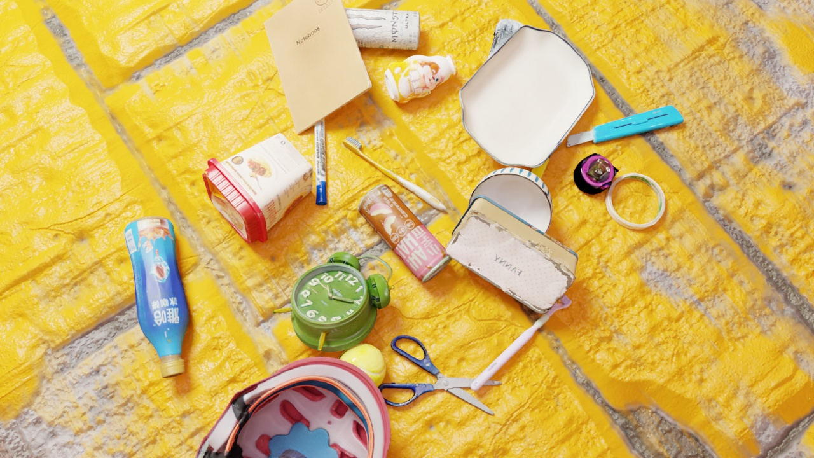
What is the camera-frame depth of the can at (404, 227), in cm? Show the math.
Edge pixels: (368, 192), (438, 272)
True span across the view: about 15.1 cm
Span in pixels = sqrt((438 - 368)^2 + (272 - 192)^2) = 106 px
Focal length: about 580 px
Distance from the camera = focal length * true span / span in pixels = 580 * 15.1 / 106 = 82.6 cm
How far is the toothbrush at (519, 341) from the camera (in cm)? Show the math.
Edge pixels: (471, 389), (568, 298)
True span across the view: about 18.3 cm
Span in pixels = sqrt((568 - 471)^2 + (389 - 298)^2) = 133 px
Distance from the camera = focal length * true span / span in pixels = 580 * 18.3 / 133 = 79.8 cm
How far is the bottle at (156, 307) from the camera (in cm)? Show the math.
Edge pixels: (146, 217), (172, 376)
True span across the view: about 22.0 cm
Span in pixels = sqrt((172 - 146)^2 + (376 - 217)^2) = 161 px
Distance from the camera = focal length * true span / span in pixels = 580 * 22.0 / 161 = 79.3 cm
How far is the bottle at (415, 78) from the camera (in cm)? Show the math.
Edge pixels: (385, 87), (453, 63)
True span across the view: about 11.1 cm
Span in pixels = sqrt((453 - 385)^2 + (87 - 63)^2) = 72 px
Distance from the camera = focal length * true span / span in pixels = 580 * 11.1 / 72 = 89.4 cm
